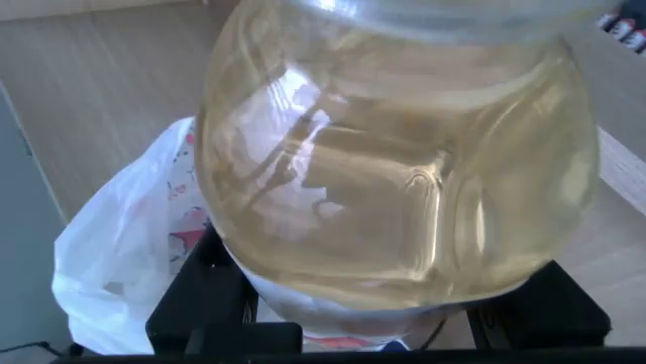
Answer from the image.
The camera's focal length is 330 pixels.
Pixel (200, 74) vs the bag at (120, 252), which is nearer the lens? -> the bag at (120, 252)
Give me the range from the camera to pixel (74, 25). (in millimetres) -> 504 mm
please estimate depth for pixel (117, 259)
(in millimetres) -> 265 mm
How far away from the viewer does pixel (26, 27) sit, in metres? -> 0.477 m
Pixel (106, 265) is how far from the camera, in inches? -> 9.9 in
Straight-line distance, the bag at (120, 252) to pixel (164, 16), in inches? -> 18.7 in
